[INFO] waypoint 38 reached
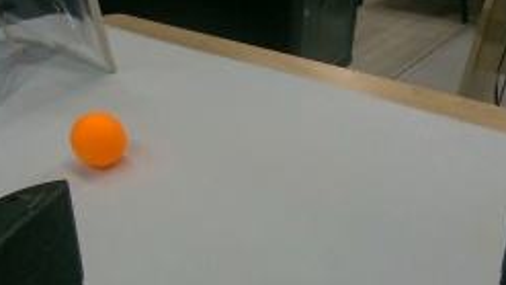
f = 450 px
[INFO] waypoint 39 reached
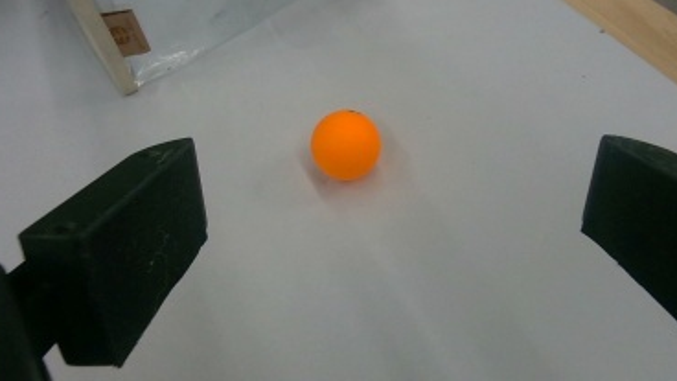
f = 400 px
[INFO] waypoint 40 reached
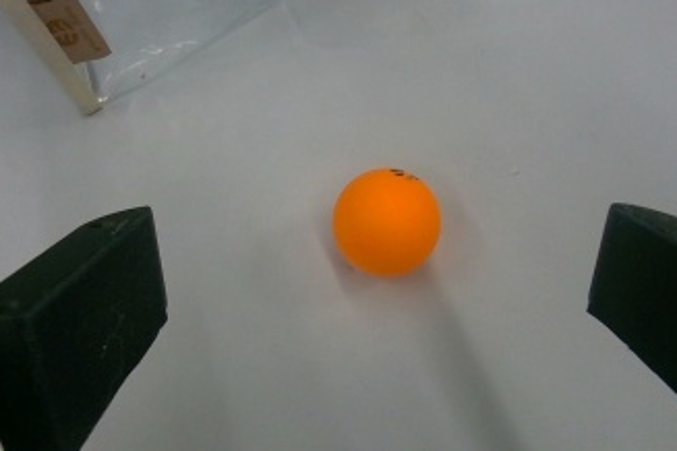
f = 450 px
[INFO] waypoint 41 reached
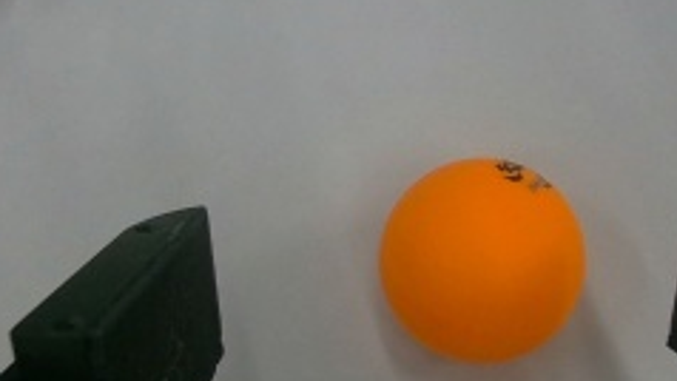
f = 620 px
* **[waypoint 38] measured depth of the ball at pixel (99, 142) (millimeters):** 320
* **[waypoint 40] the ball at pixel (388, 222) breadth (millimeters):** 39
